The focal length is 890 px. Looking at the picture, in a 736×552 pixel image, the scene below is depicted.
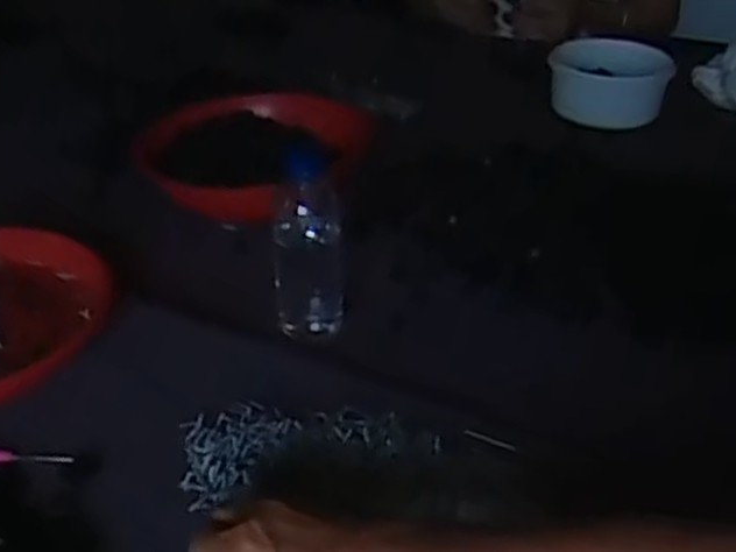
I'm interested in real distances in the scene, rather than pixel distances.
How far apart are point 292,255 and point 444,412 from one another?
204 millimetres

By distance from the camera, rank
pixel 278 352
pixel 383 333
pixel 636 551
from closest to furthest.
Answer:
pixel 636 551
pixel 278 352
pixel 383 333

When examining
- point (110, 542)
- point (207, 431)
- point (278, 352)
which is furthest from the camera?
point (278, 352)

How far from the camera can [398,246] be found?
89.3 cm

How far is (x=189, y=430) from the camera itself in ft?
2.184

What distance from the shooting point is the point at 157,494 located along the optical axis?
61.1 centimetres

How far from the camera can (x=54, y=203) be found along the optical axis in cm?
111.2

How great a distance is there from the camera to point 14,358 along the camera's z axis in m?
0.709

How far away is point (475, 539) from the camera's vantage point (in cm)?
47.3

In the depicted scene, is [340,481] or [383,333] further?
[383,333]

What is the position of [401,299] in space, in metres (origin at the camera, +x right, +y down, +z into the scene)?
(0.031, 0.023, 0.844)

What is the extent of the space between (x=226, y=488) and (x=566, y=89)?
741mm

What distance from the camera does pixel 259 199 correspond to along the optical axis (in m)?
0.870

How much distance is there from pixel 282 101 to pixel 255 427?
49.2 cm

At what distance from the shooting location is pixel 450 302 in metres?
0.854

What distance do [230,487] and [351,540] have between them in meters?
0.155

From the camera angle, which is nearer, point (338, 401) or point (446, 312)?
point (338, 401)

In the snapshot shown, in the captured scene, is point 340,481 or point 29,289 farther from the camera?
point 29,289

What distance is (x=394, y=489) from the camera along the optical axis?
60.9cm

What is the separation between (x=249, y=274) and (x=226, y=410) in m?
0.198

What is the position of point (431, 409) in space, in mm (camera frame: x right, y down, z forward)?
(49, 104, 692)

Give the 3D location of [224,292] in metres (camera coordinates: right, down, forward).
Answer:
(-0.136, 0.016, 0.840)

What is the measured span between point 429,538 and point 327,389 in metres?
0.236
